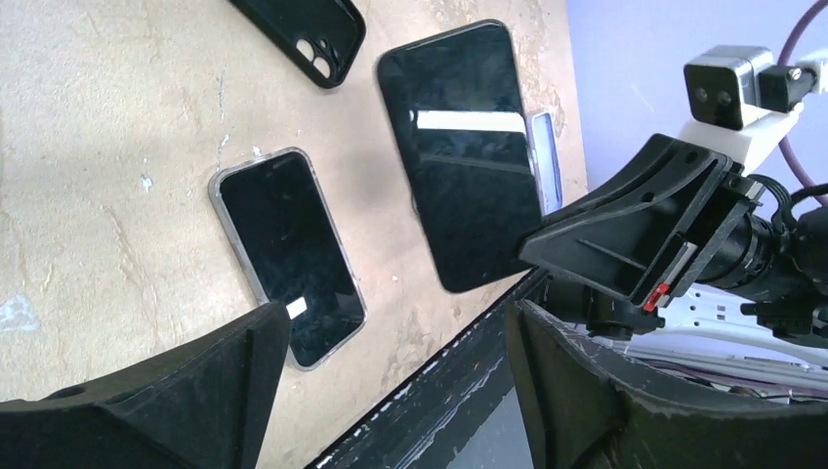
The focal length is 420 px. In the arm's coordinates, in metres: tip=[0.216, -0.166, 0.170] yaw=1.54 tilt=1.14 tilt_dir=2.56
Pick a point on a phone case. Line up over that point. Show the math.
Phone case: pixel (320, 21)
Spot straight below the gripper: (204, 287)
Gap right in the picture ≈ 0.073 m
Gap up in the picture ≈ 0.196 m
Picture right, in the arm's axes = (cos(yaw), sin(yaw)) = (cos(1.54), sin(1.54)) = (0.031, 1.000)
Picture up, in the arm's axes = (-sin(yaw), cos(yaw)) = (-1.000, 0.031)
Move = gap right · picture right + gap up · picture up = 0.073 · (0.031, 1.000) + 0.196 · (-1.000, 0.031) = (-0.194, 0.079) m
New position = tip + move = (0.216, -0.166) + (-0.194, 0.079) = (0.022, -0.087) m
Length of the move = √((-0.194)² + 0.079²) = 0.209 m
Lined up before the move (within 0.02 m)? 0.209 ≥ 0.02, so no
